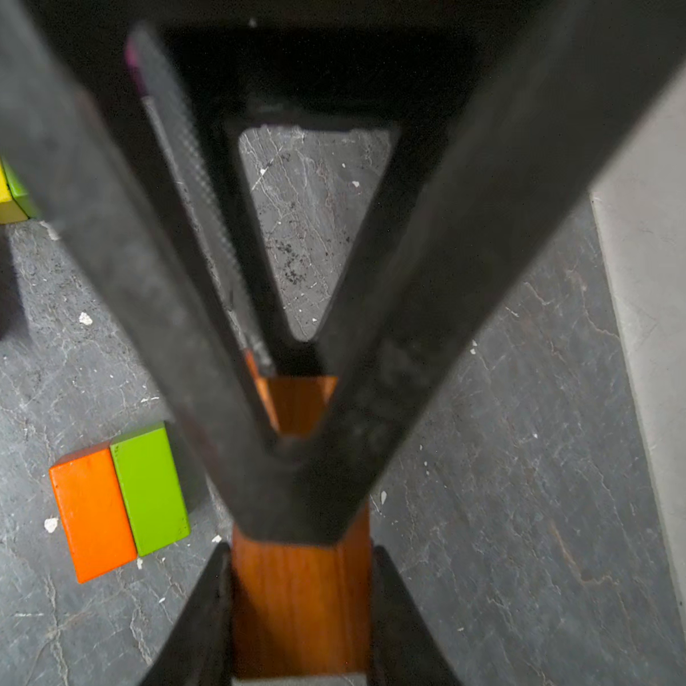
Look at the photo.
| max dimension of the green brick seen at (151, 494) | 0.060 meters |
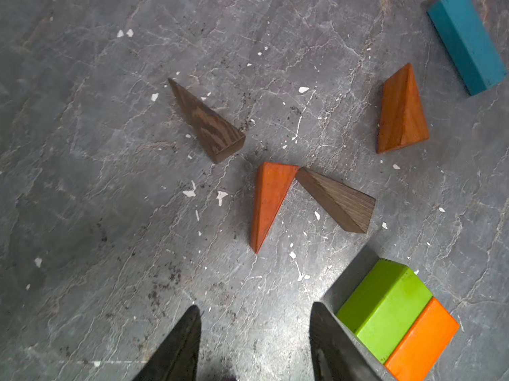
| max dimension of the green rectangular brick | 0.058 meters |
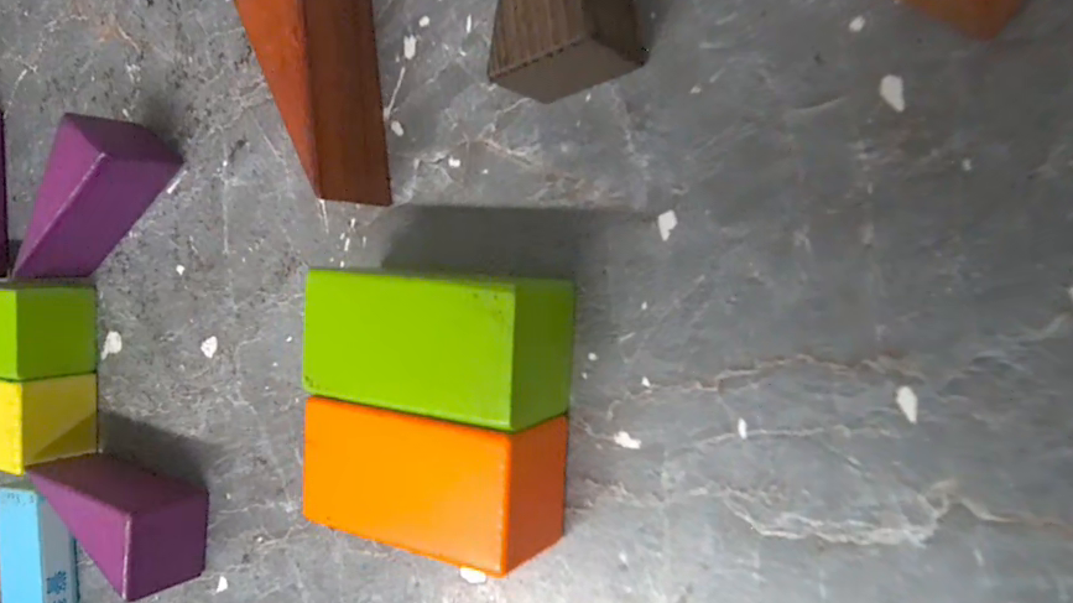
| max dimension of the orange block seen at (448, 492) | 0.064 meters |
